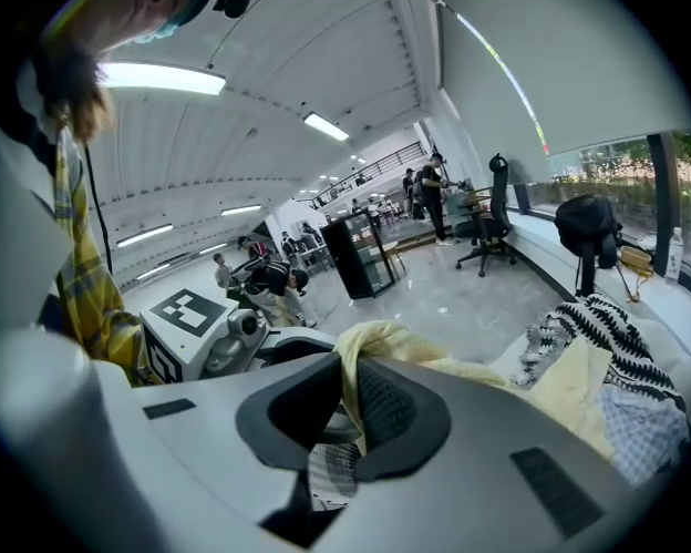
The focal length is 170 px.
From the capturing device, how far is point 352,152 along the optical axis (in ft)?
11.513

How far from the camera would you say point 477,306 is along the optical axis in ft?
3.591

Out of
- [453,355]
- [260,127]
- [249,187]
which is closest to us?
[453,355]

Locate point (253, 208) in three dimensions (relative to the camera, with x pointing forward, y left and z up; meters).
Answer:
(4.054, 2.534, 1.832)

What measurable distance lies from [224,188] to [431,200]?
410.8cm

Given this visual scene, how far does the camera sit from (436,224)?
8.723 ft

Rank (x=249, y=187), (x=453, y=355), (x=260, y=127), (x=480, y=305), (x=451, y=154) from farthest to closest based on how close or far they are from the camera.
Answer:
1. (x=249, y=187)
2. (x=451, y=154)
3. (x=260, y=127)
4. (x=480, y=305)
5. (x=453, y=355)

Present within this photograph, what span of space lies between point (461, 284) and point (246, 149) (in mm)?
3638

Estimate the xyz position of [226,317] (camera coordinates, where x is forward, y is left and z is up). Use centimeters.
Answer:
(13.5, 11.0, -3.8)

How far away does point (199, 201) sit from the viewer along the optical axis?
2695 millimetres

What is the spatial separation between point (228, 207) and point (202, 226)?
96.2cm

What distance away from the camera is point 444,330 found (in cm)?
106.9

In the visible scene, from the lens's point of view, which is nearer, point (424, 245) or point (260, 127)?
point (260, 127)

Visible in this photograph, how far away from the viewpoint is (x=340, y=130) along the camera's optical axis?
7.398 feet

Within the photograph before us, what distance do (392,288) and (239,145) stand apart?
10.518 feet

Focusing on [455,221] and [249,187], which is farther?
[249,187]

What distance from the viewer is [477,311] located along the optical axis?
1.049 m

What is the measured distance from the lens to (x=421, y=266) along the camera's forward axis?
2.313m

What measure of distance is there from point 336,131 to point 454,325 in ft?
10.387

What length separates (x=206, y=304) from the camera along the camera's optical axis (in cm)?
13.8

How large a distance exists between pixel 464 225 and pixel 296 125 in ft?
9.647

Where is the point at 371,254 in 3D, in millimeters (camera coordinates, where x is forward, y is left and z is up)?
(2021, -319, 273)

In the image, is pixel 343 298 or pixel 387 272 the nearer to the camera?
pixel 387 272
